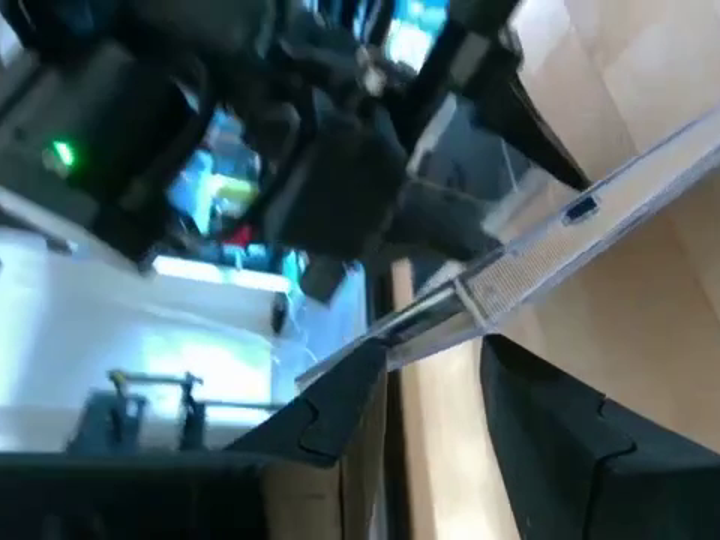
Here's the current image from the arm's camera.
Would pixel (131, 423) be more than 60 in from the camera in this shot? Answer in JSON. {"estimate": true}
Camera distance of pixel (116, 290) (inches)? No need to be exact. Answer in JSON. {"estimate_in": 155}
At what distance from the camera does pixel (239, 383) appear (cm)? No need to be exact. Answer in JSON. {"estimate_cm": 396}
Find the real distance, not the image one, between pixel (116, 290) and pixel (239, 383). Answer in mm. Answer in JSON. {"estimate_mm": 1221}
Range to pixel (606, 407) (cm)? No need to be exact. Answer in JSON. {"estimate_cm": 7}
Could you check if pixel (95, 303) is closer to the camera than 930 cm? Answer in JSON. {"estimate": true}
